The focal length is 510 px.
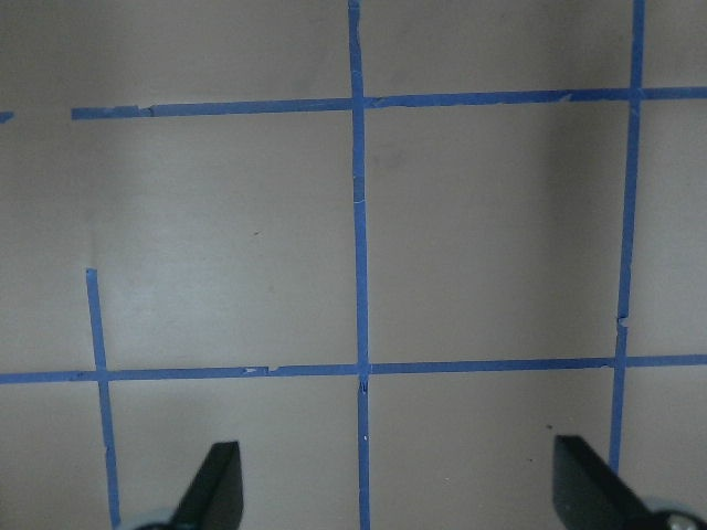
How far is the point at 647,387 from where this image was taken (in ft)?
1.579

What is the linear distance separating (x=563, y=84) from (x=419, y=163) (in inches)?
5.47

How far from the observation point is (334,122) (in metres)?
0.446

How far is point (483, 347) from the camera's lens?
477mm

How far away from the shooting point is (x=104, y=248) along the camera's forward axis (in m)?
0.466

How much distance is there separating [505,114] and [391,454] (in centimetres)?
33.1

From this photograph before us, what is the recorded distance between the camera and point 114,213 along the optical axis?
461mm

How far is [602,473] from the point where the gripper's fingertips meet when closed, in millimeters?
61

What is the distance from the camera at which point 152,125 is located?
1.470 ft

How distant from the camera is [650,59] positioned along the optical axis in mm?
433

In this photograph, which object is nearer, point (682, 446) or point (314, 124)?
point (314, 124)

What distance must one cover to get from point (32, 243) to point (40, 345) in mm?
96

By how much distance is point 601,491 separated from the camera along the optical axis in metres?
0.115

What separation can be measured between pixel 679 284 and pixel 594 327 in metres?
0.085

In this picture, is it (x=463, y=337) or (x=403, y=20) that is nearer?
(x=403, y=20)

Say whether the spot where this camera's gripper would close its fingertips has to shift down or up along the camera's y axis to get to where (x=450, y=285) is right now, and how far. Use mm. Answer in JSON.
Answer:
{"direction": "up", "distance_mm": 39}

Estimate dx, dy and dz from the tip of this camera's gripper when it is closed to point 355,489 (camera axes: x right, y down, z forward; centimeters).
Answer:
(-1.2, 16.2, 34.2)

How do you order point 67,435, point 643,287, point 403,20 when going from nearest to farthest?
point 403,20
point 643,287
point 67,435

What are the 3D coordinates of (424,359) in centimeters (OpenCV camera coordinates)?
(6.4, 8.8, 48.0)

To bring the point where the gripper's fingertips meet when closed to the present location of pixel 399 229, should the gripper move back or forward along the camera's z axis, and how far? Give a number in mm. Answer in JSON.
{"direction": "forward", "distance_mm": 300}

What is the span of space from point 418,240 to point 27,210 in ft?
1.158

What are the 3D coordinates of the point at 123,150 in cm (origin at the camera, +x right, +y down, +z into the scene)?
(-20.5, -10.1, 45.2)

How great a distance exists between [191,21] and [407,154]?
0.214 m

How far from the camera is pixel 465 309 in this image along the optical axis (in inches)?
18.57

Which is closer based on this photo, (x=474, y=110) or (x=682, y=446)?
(x=474, y=110)

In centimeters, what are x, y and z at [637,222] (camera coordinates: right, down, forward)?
(25.1, -3.8, 45.6)

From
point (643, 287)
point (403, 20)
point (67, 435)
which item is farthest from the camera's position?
point (67, 435)
